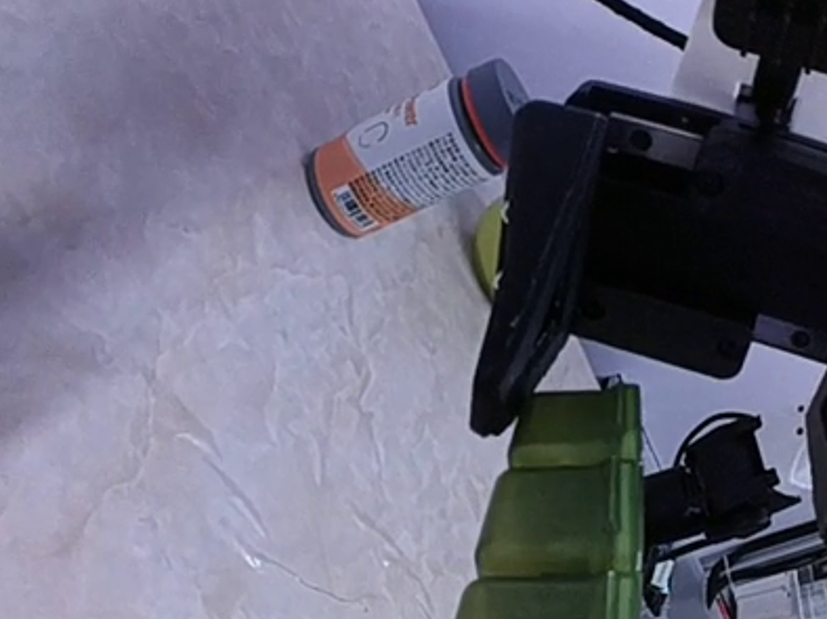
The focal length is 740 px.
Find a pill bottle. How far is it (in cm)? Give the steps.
Position in the image: (433, 145)
Endpoints: (317, 206), (526, 102)
Size in pixels = √((526 − 317)² + (206 − 102)²) = 233 px
True size ≈ 11.2 cm
Distance from the camera = focal length × true size / size in pixels = 740 × 11.2 / 233 = 35.6 cm
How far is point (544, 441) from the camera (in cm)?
12.2
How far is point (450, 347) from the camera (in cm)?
43.9
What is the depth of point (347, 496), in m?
0.296
